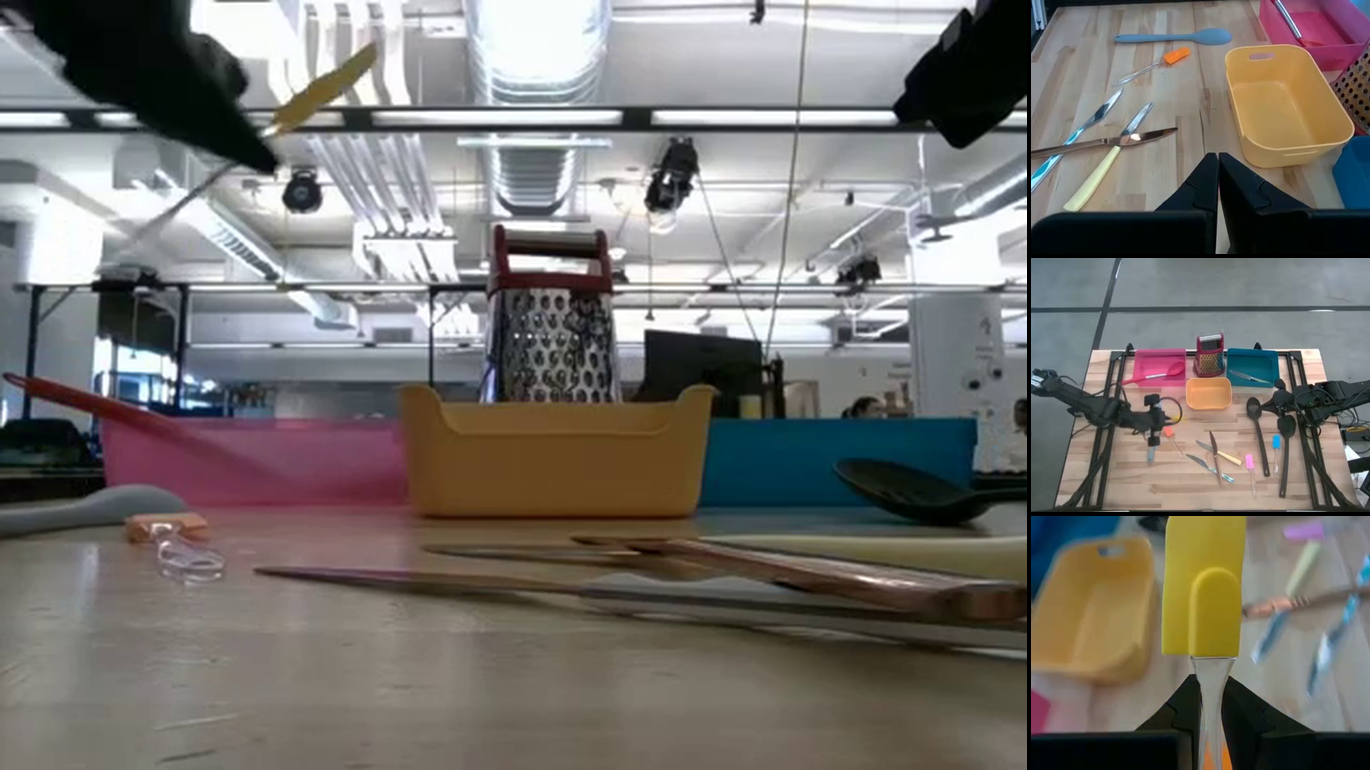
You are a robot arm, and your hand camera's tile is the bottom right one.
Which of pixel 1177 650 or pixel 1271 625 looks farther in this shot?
pixel 1271 625

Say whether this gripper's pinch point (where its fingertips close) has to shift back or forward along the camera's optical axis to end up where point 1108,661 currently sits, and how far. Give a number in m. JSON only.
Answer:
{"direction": "forward", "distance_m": 0.123}

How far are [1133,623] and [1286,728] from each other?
317mm

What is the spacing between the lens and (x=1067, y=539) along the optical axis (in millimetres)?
471

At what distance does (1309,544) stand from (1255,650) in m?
0.197

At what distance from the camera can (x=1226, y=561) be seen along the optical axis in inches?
3.23

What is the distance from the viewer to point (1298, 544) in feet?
1.232

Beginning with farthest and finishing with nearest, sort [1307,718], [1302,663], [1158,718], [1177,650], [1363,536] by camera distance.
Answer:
[1363,536], [1302,663], [1307,718], [1177,650], [1158,718]

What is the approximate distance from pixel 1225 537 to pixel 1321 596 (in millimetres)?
289

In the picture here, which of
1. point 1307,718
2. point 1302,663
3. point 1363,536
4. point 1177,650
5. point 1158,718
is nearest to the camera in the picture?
point 1158,718

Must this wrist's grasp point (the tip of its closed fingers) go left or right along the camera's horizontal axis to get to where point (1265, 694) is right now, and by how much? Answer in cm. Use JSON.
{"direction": "right", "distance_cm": 7.2}

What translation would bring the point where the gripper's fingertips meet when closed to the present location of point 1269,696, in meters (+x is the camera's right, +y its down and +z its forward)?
(0.076, 0.043, 0.162)

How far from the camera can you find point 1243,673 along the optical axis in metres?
0.289

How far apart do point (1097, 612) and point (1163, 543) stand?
0.177m

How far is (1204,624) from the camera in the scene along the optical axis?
8.2 centimetres

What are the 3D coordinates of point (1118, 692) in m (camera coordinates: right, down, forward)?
(-0.110, 0.065, 0.298)

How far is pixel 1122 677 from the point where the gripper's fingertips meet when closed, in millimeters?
193

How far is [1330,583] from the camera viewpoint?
334 millimetres

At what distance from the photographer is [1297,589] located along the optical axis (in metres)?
0.330

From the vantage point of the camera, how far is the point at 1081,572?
0.350 metres

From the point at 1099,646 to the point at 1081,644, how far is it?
32 mm

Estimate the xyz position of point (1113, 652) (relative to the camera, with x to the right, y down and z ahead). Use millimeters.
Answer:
(-128, 14, 328)

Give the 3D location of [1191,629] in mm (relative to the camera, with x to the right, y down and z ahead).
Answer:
(-3, -5, 83)

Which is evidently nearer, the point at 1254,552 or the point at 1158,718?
the point at 1158,718

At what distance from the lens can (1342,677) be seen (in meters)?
0.271

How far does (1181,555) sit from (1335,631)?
0.280 m

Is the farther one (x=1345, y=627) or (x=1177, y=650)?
(x=1345, y=627)
